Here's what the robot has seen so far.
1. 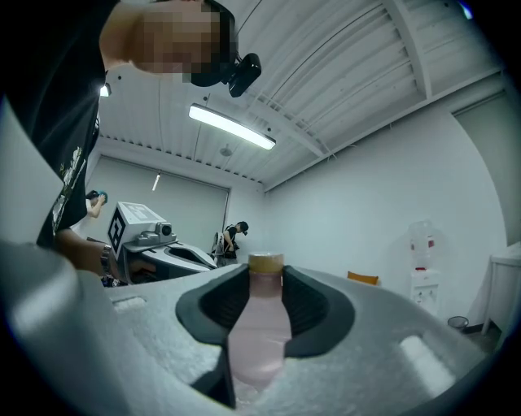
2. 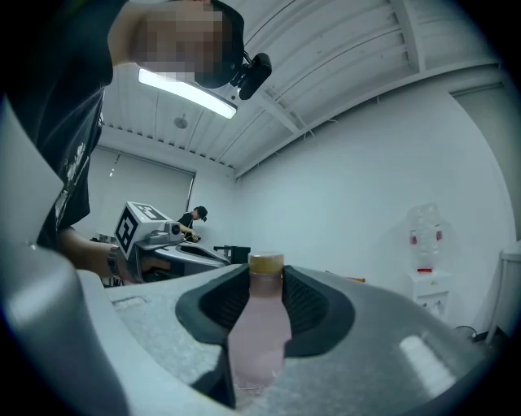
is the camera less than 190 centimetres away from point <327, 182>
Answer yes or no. yes
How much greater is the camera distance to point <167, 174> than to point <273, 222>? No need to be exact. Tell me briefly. 31 centimetres farther.
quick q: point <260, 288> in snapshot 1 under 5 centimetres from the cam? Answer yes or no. no
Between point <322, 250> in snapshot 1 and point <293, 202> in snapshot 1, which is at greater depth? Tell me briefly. Point <293, 202> in snapshot 1.
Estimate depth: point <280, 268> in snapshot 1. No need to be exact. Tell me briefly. Maybe 10 centimetres.
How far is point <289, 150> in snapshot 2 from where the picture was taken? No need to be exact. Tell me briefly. The depth is 209 centimetres.
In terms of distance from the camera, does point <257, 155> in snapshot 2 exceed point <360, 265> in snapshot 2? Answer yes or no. yes
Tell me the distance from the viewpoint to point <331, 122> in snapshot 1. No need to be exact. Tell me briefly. It's roughly 161 centimetres from the lens.
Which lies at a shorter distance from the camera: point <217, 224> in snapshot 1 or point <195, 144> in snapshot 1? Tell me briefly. Point <195, 144> in snapshot 1, I think.
